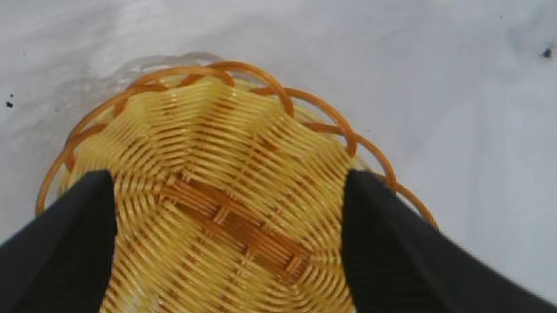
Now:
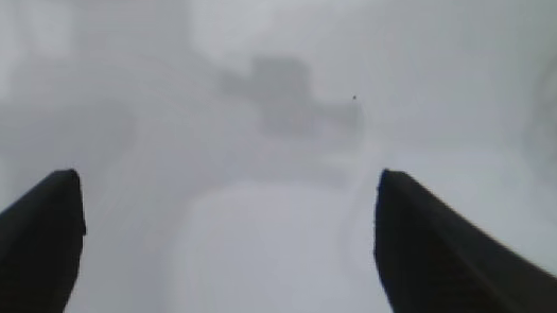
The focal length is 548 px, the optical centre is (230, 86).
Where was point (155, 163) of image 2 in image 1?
out of view
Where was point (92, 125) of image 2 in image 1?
out of view
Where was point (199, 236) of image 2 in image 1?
out of view
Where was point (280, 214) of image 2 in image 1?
out of view
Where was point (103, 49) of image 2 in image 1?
out of view
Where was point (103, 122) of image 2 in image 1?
out of view
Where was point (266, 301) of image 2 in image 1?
out of view
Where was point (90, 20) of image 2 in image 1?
out of view
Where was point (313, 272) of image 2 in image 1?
out of view
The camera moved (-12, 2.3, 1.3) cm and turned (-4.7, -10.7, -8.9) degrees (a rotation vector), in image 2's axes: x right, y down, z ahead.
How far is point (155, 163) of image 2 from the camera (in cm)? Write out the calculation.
In image 1: out of view, so can't triangulate
Estimated depth ≈ 23.8 cm
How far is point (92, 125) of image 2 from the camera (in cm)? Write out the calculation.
In image 1: out of view, so can't triangulate
Estimated depth ≈ 23.4 cm
